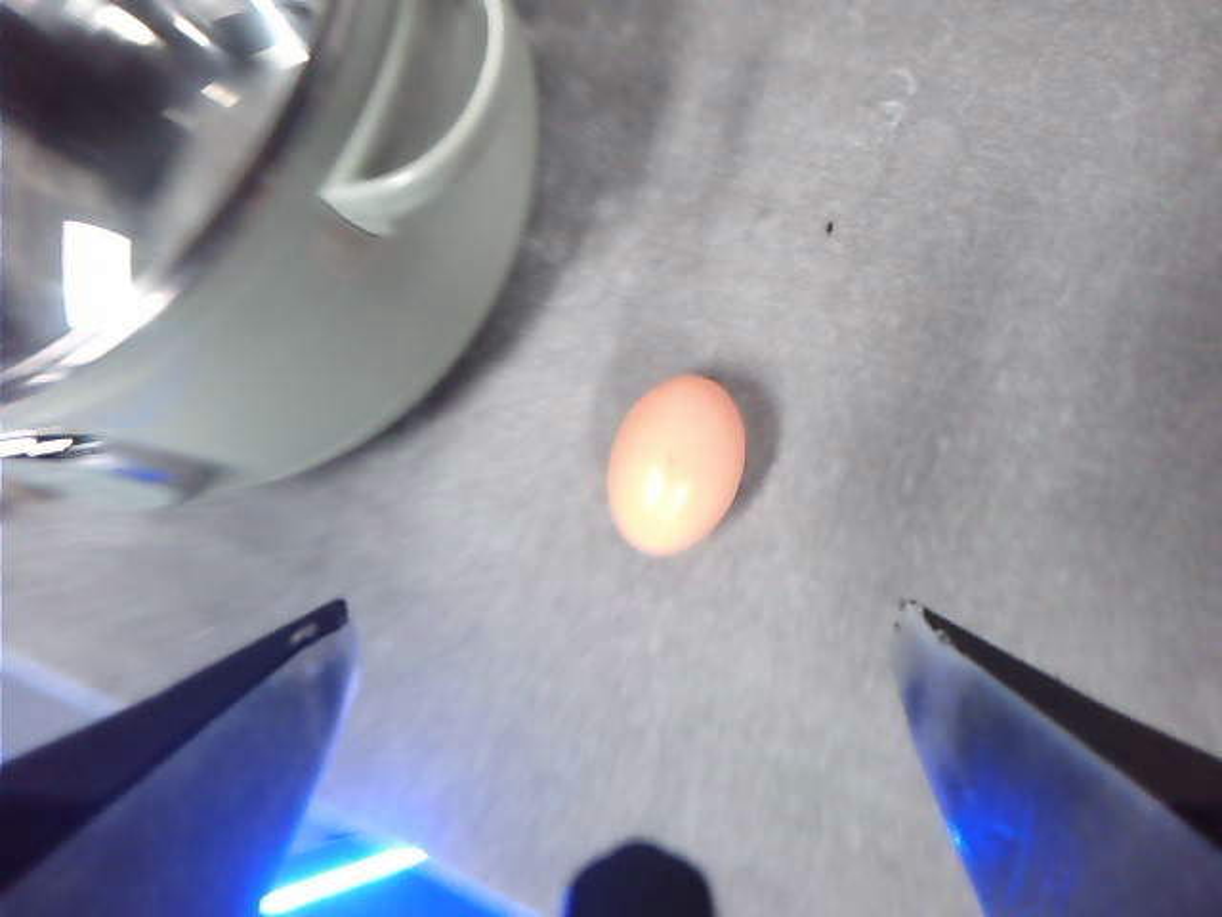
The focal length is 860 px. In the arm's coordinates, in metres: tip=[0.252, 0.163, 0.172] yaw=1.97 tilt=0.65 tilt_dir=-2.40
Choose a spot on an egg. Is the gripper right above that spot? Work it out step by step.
Egg: pixel (676, 463)
Spot straight below the gripper: (737, 644)
Error right in the image ≈ -0.014 m
Error up in the image ≈ 0.054 m
Image right, in the arm's axes = (cos(yaw), sin(yaw)) = (cos(1.97), sin(1.97)) = (-0.389, 0.921)
Image up, in the arm's axes = (-sin(yaw), cos(yaw)) = (-0.921, -0.389)
Move = error right × image right + error up × image up = -0.014 × (-0.389, 0.921) + 0.054 × (-0.921, -0.389) = (-0.044, -0.034) m
Goal = tip + move = (0.252, 0.163) + (-0.044, -0.034) = (0.208, 0.129) m
Distance to move = √((-0.044)² + (-0.034)²) = 0.056 m
Lined up (within 0.02 m)? 0.056 ≥ 0.02, so no
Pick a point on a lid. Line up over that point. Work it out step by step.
Lid: pixel (142, 106)
Spot straight below the gripper: (737, 644)
Error right in the image ≈ -0.224 m
Error up in the image ≈ 0.202 m
Image right, in the arm's axes = (cos(yaw), sin(yaw)) = (cos(1.97), sin(1.97)) = (-0.389, 0.921)
Image up, in the arm's axes = (-sin(yaw), cos(yaw)) = (-0.921, -0.389)
Move = error right × image right + error up × image up = -0.224 × (-0.389, 0.921) + 0.202 × (-0.921, -0.389) = (-0.099, -0.285) m
Goal = tip + move = (0.252, 0.163) + (-0.099, -0.285) = (0.153, -0.122) m
Distance to move = √((-0.099)² + (-0.285)²) = 0.302 m
Lined up already (within 0.02 m)? 0.302 ≥ 0.02, so no
